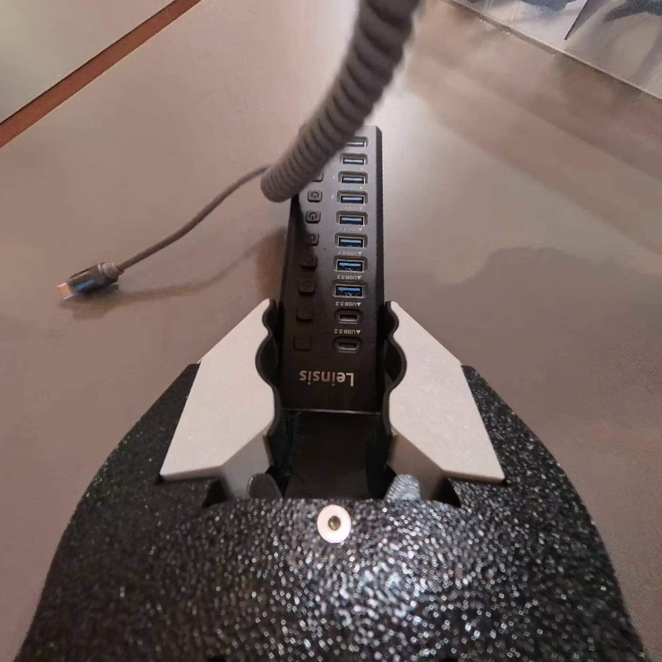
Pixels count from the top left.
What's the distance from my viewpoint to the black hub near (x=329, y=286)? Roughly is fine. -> 13 cm
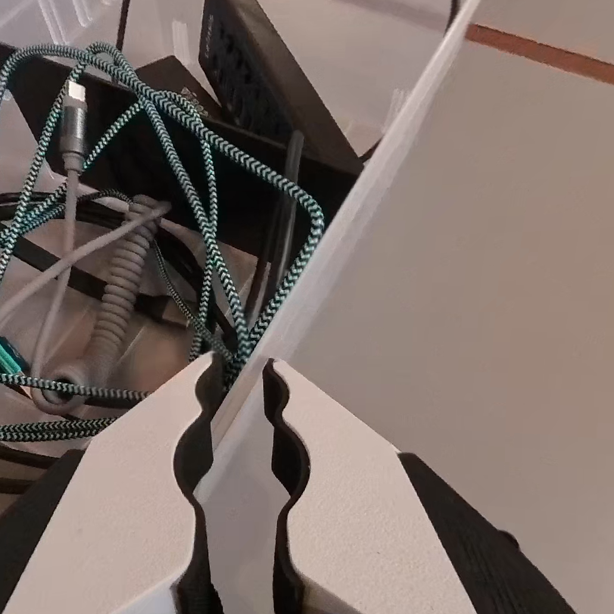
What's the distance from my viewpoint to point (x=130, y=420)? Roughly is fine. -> 10 cm
